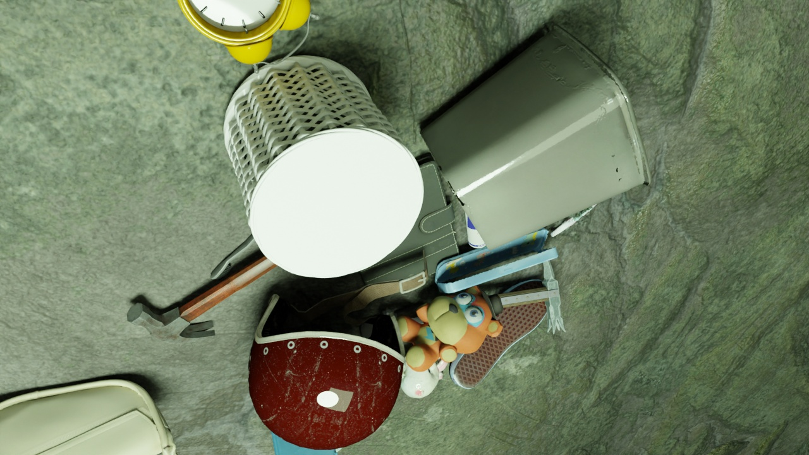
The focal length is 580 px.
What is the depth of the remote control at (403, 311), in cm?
98.6
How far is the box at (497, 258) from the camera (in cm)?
95.0
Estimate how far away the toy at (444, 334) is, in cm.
90.9
